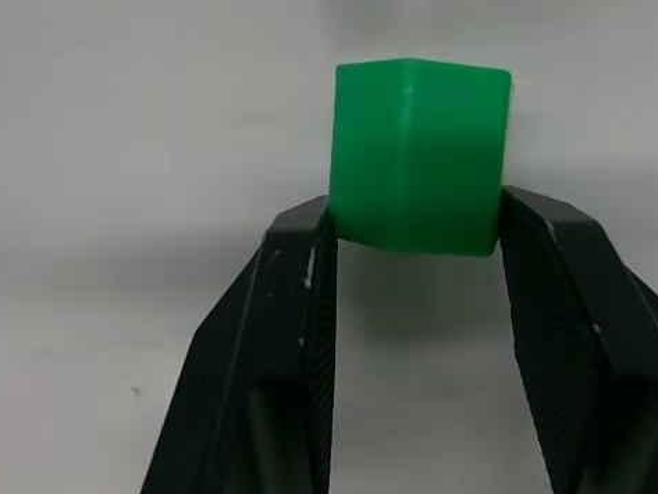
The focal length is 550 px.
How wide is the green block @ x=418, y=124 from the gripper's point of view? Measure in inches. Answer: About 1.1 inches, judging by the image.
